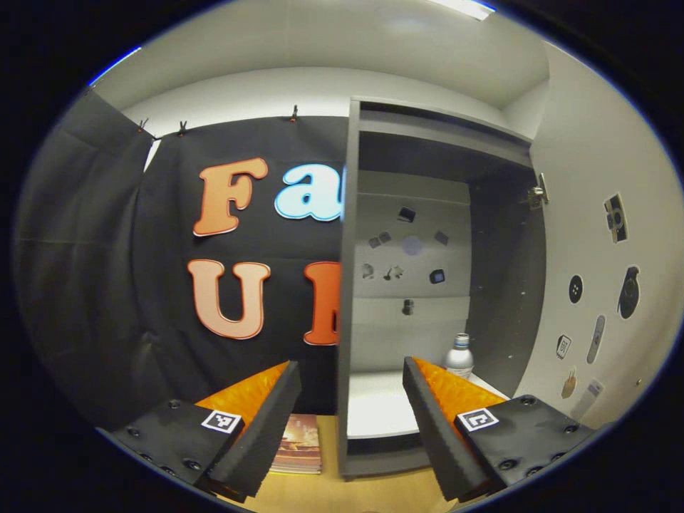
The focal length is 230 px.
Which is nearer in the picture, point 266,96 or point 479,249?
point 479,249

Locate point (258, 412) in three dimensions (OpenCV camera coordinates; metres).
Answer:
(-0.041, 0.085, 0.079)

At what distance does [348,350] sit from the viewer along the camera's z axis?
24.8cm

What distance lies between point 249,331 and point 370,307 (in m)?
0.415

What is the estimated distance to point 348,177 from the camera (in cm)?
25.7

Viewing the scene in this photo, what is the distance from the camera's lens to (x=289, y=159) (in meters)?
0.732

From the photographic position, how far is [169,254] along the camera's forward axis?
2.210 ft

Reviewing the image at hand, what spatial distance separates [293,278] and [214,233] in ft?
1.076

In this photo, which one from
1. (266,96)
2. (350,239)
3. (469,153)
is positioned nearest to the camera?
(350,239)

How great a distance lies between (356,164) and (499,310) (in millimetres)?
466

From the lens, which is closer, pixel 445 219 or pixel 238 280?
pixel 445 219

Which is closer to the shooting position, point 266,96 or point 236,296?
point 236,296

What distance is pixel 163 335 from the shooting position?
622 mm

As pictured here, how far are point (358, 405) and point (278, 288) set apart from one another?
1.447 ft

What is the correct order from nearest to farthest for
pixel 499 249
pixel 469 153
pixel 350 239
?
pixel 350 239 < pixel 469 153 < pixel 499 249

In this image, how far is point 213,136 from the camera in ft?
2.419

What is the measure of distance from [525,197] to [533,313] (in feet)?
0.862

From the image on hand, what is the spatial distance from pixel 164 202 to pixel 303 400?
100.8 centimetres

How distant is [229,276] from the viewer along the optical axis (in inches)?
26.36

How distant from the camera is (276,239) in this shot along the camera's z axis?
26.88 inches

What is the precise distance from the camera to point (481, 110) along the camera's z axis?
1.097m

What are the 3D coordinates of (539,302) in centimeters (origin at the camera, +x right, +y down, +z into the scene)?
(36.4, 9.6, 29.5)

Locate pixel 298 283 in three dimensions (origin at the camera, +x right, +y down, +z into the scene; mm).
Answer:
(-130, 93, 670)
